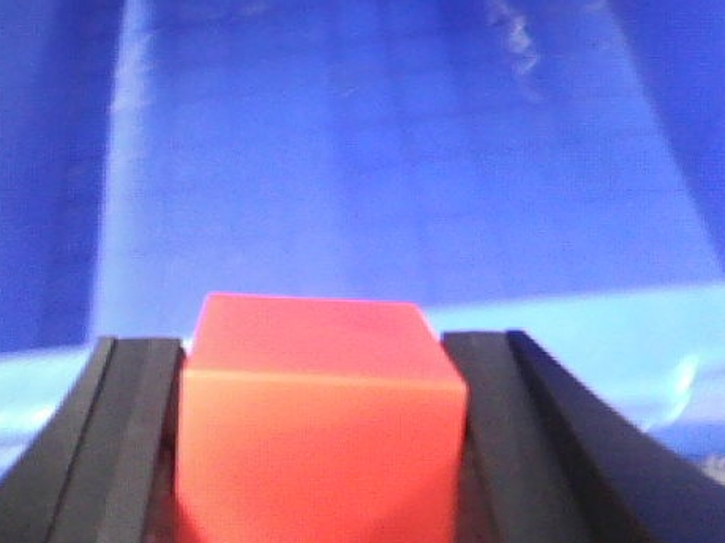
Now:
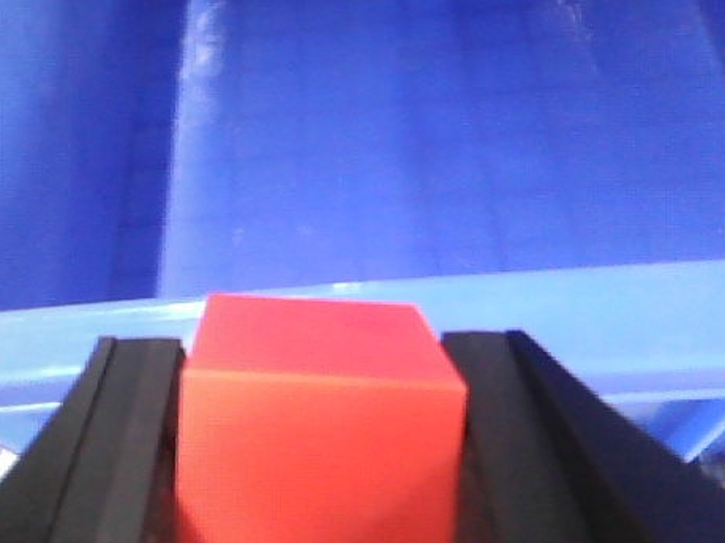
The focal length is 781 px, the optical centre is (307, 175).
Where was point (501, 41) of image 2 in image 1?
[431, 65]
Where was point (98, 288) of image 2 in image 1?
[29, 328]
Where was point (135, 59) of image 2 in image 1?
[67, 93]
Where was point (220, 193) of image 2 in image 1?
[154, 226]
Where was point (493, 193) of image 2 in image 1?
[424, 216]
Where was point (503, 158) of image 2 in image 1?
[433, 181]
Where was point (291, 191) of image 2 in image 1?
[225, 222]
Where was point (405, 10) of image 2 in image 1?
[337, 36]
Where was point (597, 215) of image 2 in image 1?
[525, 235]
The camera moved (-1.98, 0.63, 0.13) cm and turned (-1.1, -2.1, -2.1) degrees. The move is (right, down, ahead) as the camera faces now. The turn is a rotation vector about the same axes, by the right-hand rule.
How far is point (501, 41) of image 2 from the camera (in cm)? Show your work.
Match in image 1: (431, 65)
Lens distortion: small
With the camera's turn undone = (431, 65) rotated by (1.1, 2.1, 2.1) degrees = (465, 54)
Parallax in x = 465 − 501 = -36 px
Pixels from centre = 465 − 307 = 158 px
Depth = (focal length × move right − pixels from centre × move ahead) ÷ parallax = (781 × (-1.98) − 158 × 0.13) ÷ (-36) = (-1546.38 − 20.54) ÷ (-36) = -1566.92 ÷ (-36) = 43.5 cm
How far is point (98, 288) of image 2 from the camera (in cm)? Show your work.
Match in image 1: (29, 328)
Lens distortion: small
With the camera's turn undone = (29, 328) rotated by (1.1, 2.1, 2.1) degrees = (57, 301)
Parallax in x = 57 − 98 = -41 px
Pixels from centre = 57 − 307 = -250 px
Depth = (focal length × move right − pixels from centre × move ahead) ÷ parallax = (781 × (-1.98) − (-250) × 0.13) ÷ (-41) = (-1546.38 − (-32.5)) ÷ (-41) = -1513.88 ÷ (-41) = 36.9 cm
